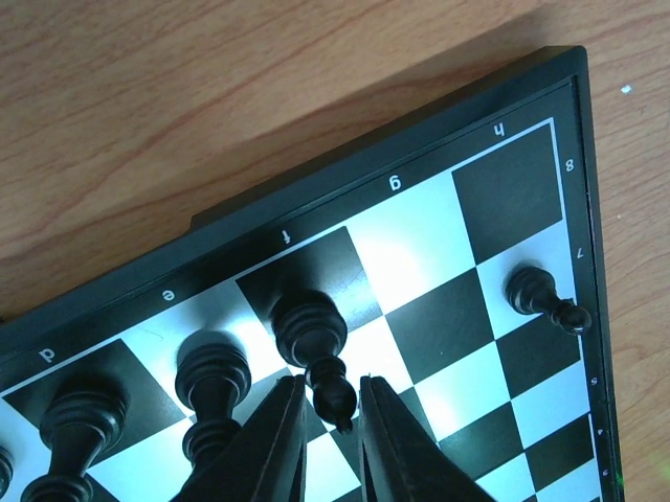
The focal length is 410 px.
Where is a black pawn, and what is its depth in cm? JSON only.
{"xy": [531, 284], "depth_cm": 12.5}
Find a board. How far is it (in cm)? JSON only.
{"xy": [408, 224], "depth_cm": 11.1}
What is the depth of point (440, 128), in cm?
10.3
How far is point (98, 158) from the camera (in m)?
0.100
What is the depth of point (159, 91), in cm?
9.8
